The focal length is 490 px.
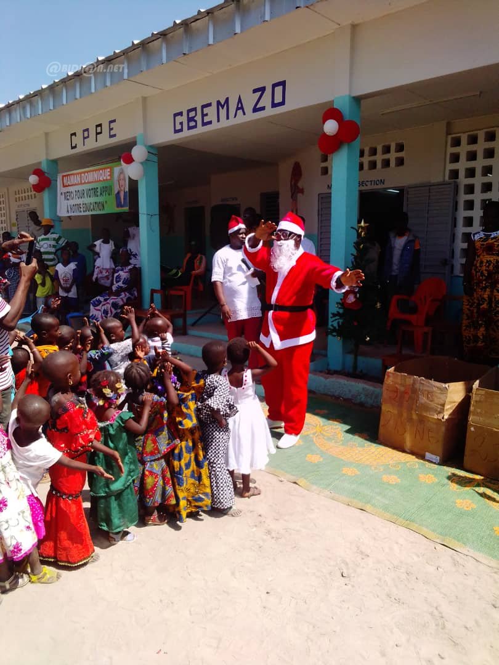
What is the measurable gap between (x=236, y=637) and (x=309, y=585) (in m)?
0.48

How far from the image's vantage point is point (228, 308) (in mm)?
4836

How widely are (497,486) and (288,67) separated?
15.3ft

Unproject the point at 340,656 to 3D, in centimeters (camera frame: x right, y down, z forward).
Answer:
(36, 128, 195)

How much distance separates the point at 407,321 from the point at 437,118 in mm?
2560

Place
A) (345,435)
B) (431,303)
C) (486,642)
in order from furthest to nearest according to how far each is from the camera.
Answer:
1. (431,303)
2. (345,435)
3. (486,642)

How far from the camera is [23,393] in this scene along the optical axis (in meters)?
2.90

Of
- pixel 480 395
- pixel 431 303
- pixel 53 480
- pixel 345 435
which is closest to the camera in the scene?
pixel 53 480

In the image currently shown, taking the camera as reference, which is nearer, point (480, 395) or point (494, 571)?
point (494, 571)

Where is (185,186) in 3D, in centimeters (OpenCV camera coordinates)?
(-164, -373, 1260)

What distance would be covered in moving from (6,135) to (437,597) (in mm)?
10827

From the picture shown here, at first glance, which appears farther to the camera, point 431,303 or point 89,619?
point 431,303

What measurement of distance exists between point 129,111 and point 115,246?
249cm

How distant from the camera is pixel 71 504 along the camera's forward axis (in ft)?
8.09

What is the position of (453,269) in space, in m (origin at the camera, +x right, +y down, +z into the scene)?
(2.64, -0.82, 6.41)

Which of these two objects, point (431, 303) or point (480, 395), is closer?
point (480, 395)

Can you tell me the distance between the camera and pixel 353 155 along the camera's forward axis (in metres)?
5.14

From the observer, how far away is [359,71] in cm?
488

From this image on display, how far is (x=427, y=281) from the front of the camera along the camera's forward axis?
5.75m

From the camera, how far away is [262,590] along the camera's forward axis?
235 cm

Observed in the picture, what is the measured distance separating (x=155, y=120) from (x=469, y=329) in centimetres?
528

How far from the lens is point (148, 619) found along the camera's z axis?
7.11 ft

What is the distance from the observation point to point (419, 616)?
2174 millimetres
